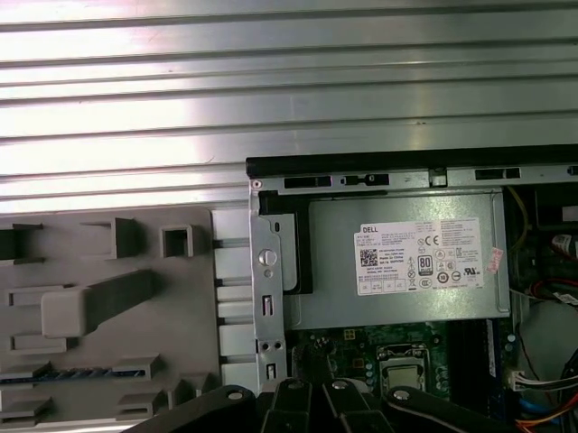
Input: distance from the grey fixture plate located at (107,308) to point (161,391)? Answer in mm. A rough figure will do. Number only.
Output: 142
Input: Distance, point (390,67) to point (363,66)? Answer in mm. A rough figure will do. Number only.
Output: 29
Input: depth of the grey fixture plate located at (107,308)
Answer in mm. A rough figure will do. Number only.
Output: 262
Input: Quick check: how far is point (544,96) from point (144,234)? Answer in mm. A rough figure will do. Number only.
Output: 447
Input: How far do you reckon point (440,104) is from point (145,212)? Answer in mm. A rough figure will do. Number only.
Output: 328
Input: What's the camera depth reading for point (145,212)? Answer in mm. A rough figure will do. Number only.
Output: 365
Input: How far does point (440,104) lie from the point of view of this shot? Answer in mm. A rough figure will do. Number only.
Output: 378
